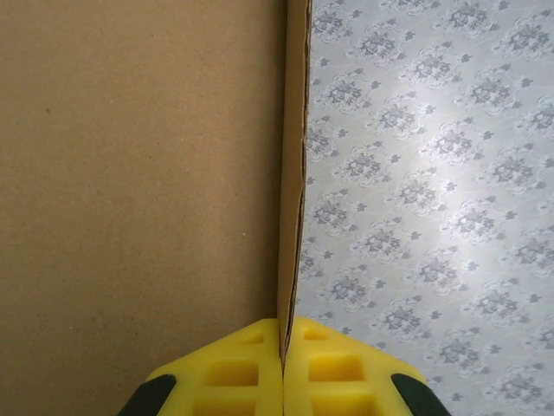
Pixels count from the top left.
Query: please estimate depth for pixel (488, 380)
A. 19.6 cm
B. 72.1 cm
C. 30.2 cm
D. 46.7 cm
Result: D
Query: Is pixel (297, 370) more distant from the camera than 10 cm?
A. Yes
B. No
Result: B
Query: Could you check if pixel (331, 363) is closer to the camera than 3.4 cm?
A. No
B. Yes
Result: A
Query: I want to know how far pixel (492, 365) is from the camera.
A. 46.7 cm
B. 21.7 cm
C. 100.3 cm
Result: A
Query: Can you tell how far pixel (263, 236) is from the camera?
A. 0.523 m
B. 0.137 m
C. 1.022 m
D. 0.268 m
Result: B
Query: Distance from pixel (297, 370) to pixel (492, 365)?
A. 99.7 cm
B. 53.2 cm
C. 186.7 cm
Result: B
